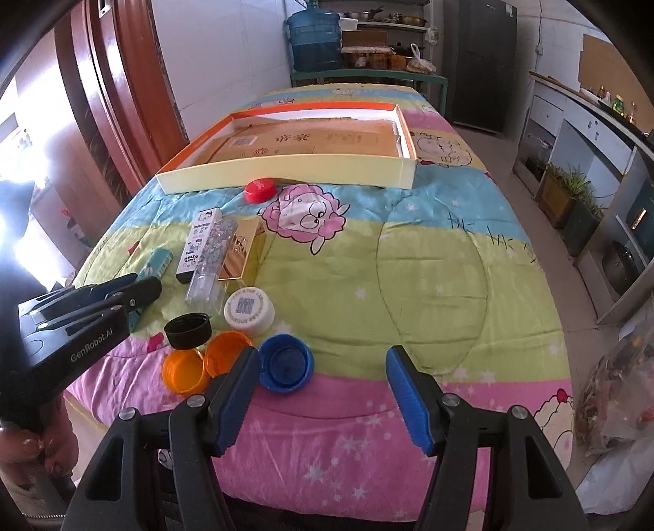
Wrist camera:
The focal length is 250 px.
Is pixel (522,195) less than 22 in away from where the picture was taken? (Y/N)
N
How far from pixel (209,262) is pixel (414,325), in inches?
Roughly 5.5 in.
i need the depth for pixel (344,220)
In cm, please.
Close to 19.8 cm.
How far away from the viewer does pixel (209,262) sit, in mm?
Approximately 161 mm.
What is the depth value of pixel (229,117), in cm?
Estimated at 36.3 cm.
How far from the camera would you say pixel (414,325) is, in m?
Pixel (414,325) sits about 0.141 m away.
